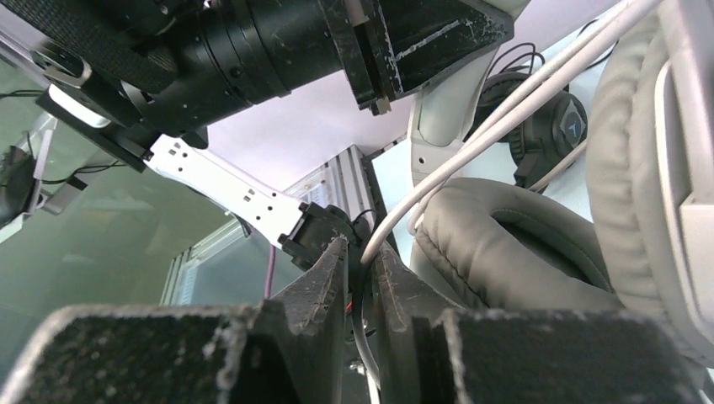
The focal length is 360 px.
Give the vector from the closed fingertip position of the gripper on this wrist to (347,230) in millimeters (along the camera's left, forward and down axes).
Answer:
(16, 313, 17)

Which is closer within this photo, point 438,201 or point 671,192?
point 671,192

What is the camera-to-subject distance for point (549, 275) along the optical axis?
0.370 ft

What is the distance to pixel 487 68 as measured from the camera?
0.718 ft

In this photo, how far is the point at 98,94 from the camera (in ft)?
0.651

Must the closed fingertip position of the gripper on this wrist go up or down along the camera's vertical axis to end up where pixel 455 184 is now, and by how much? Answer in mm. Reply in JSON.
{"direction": "up", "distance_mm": 26}

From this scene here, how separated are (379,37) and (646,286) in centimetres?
15.1

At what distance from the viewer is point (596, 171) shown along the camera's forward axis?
3.87 inches

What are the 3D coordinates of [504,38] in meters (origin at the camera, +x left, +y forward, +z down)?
(-0.084, 0.210, -0.096)

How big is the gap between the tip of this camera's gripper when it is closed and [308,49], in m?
0.101

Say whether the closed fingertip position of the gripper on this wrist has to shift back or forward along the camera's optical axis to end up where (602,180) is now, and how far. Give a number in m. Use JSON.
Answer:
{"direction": "back", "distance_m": 0.052}

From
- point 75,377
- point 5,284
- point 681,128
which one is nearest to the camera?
point 75,377

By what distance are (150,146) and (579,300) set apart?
472 mm

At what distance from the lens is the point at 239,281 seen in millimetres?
739

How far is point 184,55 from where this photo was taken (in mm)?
174

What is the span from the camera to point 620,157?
9.2 cm

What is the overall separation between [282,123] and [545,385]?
0.725 meters

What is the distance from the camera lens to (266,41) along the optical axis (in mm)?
173

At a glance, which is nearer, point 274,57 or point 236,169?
point 274,57

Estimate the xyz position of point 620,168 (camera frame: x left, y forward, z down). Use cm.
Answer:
(-6.7, 9.3, -0.9)

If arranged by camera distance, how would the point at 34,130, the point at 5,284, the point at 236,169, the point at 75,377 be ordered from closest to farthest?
the point at 75,377
the point at 236,169
the point at 34,130
the point at 5,284

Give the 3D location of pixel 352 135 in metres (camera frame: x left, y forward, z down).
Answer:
(0.016, 0.755, -0.138)

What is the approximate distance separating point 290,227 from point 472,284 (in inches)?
13.47

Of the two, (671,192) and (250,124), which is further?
(250,124)

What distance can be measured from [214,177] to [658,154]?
1.427 ft

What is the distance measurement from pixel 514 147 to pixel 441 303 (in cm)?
39.7

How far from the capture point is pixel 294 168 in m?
0.792
